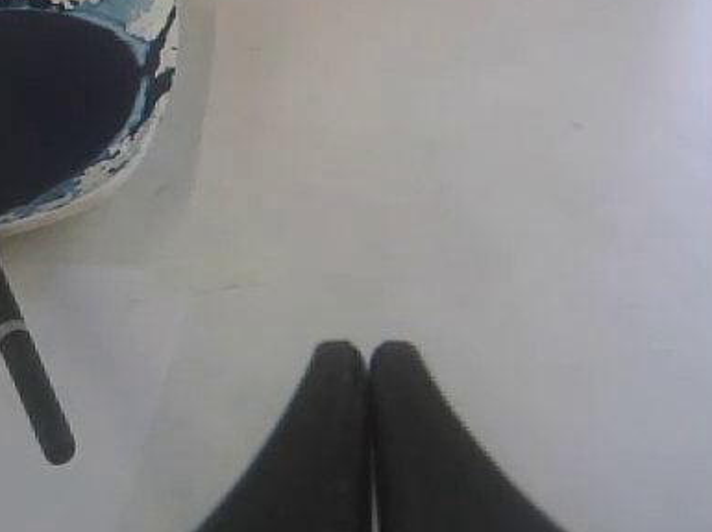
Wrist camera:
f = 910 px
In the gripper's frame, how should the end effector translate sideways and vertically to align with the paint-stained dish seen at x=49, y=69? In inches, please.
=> To center the paint-stained dish seen at x=49, y=69 on the tool axis, the gripper moves 6.0 inches left and 1.7 inches down.
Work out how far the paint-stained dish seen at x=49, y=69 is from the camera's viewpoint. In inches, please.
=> The paint-stained dish seen at x=49, y=69 lies at roughly 18.6 inches from the camera.
